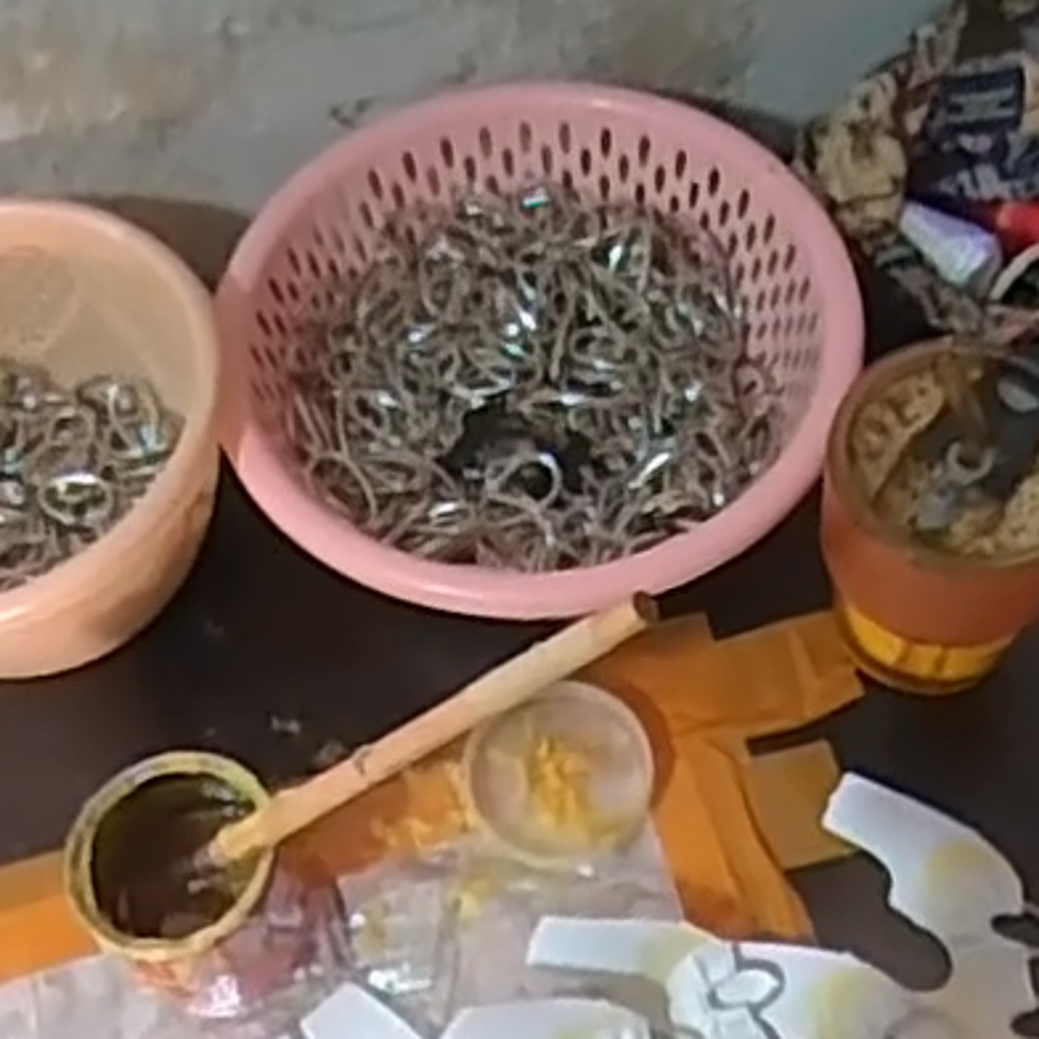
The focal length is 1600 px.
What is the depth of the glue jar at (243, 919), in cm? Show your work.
Opposite edges: (114, 774), (273, 1005)
Real span ≈ 8.8 cm
Span in the image = √((273 - 114)² + (1005 - 774)²) = 280 px
Distance from the camera = focal length × real span / span in the image = 1600 × 8.8 / 280 = 50.3 cm
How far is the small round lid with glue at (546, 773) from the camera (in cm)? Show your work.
Opposite edges: (460, 773), (655, 773)
Real span ≈ 6.7 cm
Span in the image = 655 - 460 = 195 px
Distance from the camera = focal length × real span / span in the image = 1600 × 6.7 / 195 = 55.0 cm
